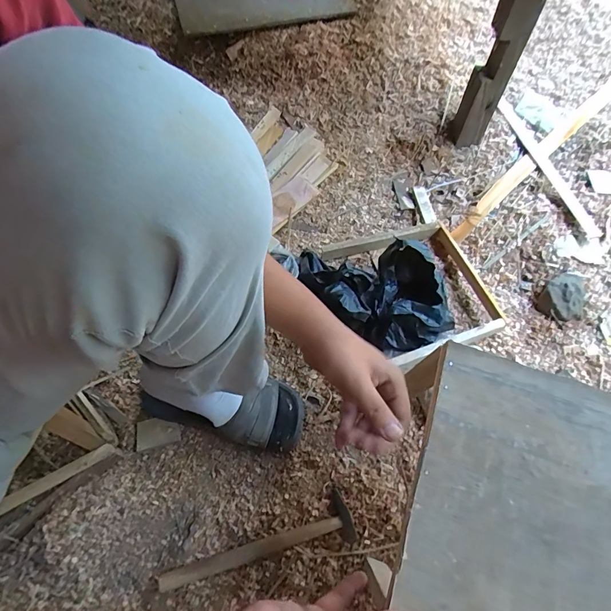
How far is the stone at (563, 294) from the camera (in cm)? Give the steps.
Edges: (536, 299), (585, 299)
Actual size ~ 9.0 cm
Apparent size = 585 - 536 = 49 px
Focal length ~ 370 px
Distance = focal length * actual size / apparent size = 370 * 9.0 / 49 = 68.0 cm
